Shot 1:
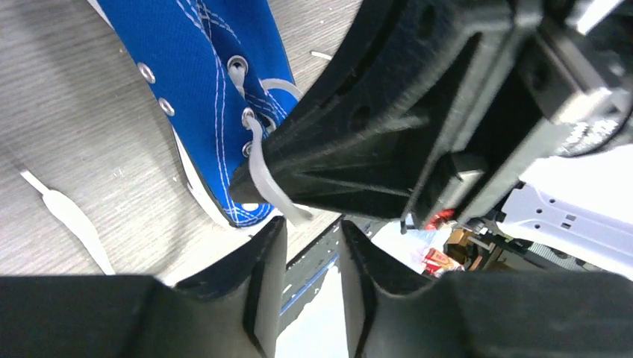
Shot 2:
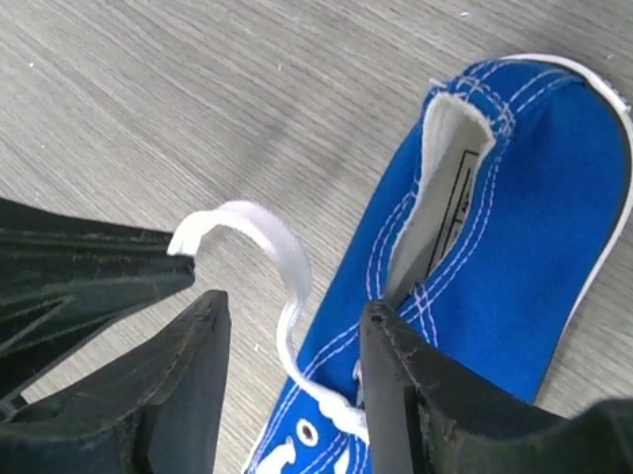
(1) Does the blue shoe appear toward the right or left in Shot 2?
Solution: right
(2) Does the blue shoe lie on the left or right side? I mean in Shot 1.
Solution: left
